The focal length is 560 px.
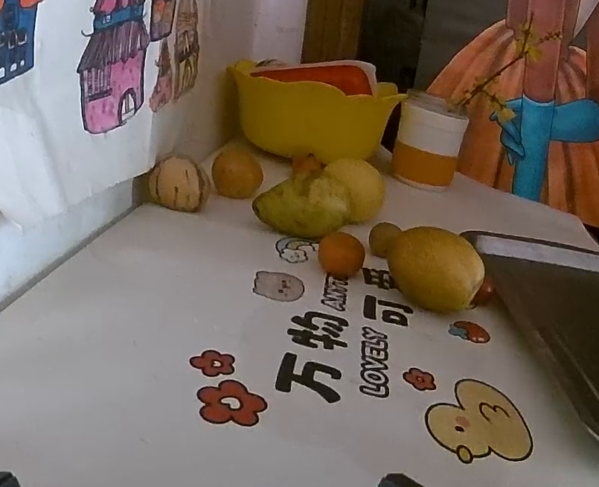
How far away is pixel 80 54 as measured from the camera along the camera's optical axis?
29.1cm

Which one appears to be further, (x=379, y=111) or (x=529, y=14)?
(x=529, y=14)

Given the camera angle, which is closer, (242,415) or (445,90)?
(242,415)

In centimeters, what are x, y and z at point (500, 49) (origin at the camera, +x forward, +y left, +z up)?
(93.2, -37.8, 36.5)

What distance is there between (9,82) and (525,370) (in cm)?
32.7

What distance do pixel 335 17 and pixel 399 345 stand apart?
552mm

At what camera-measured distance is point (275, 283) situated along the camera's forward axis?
0.35 m

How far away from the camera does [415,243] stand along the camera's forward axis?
348mm

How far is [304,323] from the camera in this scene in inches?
12.13

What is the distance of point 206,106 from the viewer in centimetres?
57.5

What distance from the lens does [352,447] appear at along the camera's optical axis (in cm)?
22.0

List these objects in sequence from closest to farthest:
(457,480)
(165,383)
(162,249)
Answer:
(457,480) < (165,383) < (162,249)

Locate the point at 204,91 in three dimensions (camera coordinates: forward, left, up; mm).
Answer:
(562, 94, 161)

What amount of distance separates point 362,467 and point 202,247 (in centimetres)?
21.3

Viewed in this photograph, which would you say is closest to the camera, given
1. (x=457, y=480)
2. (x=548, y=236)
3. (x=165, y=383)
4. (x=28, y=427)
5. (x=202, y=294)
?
(x=28, y=427)

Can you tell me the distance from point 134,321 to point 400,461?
15.1 cm

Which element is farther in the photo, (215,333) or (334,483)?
(215,333)

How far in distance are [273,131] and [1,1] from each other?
399 mm

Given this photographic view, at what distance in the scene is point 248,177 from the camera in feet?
1.56

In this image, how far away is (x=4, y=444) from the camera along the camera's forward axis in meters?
0.18

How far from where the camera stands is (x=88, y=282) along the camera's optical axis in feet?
1.00

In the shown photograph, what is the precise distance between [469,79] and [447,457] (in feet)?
2.85

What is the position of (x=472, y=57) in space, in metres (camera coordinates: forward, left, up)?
(0.940, -0.322, 0.345)
